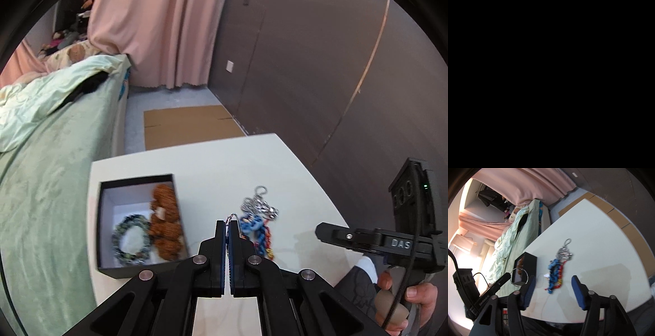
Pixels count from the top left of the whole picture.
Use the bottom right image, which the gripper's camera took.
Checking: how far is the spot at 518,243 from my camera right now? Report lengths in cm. 66.3 cm from the camera.
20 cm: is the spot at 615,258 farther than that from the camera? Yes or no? No
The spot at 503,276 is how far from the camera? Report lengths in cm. It's about 17.0 cm away.
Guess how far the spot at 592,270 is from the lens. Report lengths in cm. 15.0 cm, roughly.
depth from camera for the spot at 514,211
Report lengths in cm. Somewhere near 151.6 cm.
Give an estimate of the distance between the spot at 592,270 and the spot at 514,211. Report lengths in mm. Looks like 2032 mm.
